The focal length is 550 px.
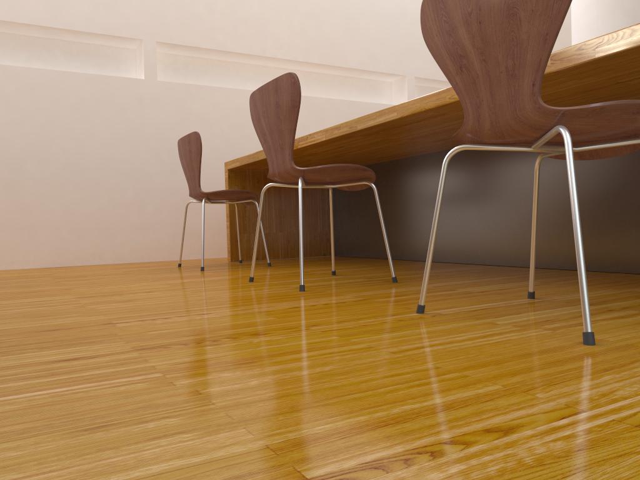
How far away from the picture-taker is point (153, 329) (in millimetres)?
1130

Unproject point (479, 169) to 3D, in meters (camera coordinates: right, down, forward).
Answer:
(0.73, -0.33, 2.54)

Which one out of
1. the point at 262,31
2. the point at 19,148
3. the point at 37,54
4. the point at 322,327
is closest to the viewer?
the point at 322,327

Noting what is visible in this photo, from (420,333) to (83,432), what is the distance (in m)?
0.61

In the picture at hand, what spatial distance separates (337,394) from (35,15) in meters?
3.55

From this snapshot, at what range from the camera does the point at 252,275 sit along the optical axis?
207 cm

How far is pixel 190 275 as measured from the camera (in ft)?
8.09

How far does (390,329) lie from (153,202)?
296 cm

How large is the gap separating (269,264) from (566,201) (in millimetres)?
1449

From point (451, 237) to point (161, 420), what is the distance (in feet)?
7.54

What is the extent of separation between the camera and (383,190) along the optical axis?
3193mm

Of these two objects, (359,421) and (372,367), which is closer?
(359,421)

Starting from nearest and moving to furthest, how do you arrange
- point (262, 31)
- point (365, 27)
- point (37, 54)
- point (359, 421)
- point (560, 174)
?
1. point (359, 421)
2. point (560, 174)
3. point (37, 54)
4. point (262, 31)
5. point (365, 27)

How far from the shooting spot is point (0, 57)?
11.3 ft

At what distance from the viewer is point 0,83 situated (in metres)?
3.25

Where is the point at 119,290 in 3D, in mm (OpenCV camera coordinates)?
(-686, 174, 1893)

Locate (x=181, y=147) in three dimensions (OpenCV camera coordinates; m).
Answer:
(-0.73, -0.49, 2.93)

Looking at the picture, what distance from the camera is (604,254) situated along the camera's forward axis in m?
2.03

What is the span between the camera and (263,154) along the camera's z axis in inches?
113

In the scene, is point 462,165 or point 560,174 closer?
point 560,174

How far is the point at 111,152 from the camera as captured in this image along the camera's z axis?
11.7ft

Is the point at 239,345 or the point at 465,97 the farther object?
the point at 465,97

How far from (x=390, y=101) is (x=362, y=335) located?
13.8 feet
